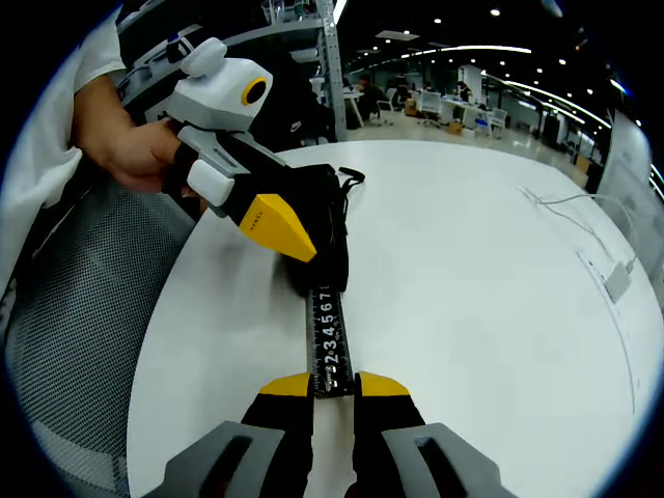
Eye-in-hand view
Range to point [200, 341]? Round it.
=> Around 0.15 m.
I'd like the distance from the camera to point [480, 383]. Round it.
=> Around 0.11 m.
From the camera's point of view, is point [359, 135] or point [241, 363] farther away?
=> Point [359, 135].
